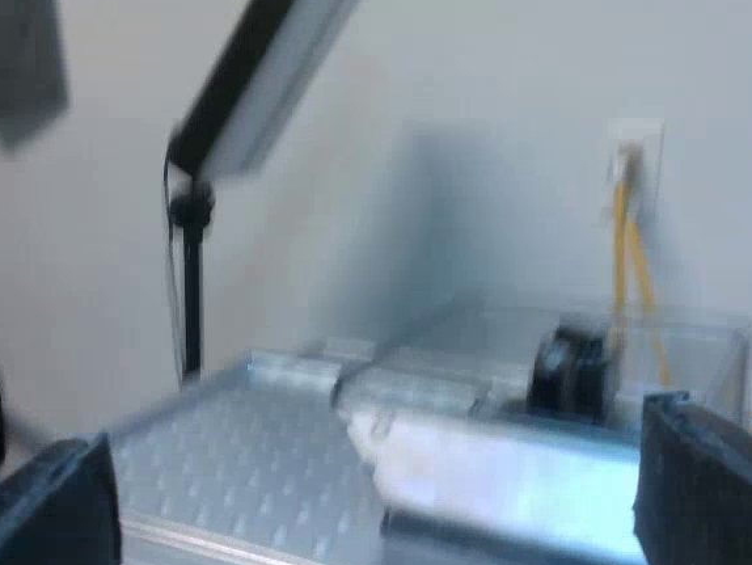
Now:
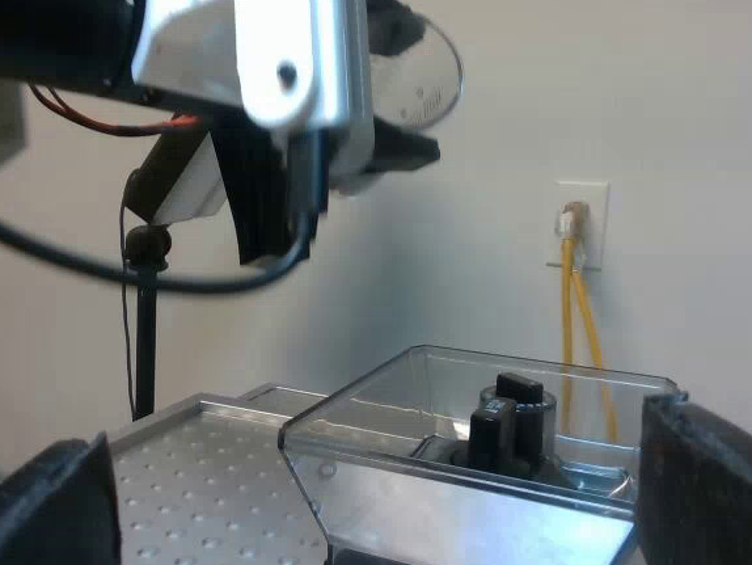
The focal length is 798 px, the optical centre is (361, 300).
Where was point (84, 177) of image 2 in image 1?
[127, 138]
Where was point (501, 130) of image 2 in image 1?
[548, 70]
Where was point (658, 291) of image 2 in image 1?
[717, 233]
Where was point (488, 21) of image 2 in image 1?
out of view
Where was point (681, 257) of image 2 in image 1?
[742, 196]
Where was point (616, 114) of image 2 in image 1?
[671, 48]
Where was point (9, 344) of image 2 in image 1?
[63, 306]
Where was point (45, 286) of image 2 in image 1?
[94, 249]
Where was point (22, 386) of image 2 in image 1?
[78, 347]
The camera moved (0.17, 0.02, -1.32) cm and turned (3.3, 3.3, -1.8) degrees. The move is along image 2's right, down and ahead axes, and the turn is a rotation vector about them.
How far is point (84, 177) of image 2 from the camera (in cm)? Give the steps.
Match in image 1: (127, 138)
Lens distortion: small
Corrected for the turn = (127, 138) rotated by (-3.3, -3.3, 1.8) degrees = (83, 175)
Parallax in y = 175 - 177 = -2 px, too small to triangulate
Depth by eye ~ 151.7 cm
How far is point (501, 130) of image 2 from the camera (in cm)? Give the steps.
Match in image 1: (548, 70)
Lens distortion: small
Corrected for the turn = (548, 70) rotated by (-3.3, -3.3, 1.8) degrees = (504, 127)
Parallax in x = 504 - 501 = 3 px, too small to triangulate
Depth by eye ~ 115.1 cm
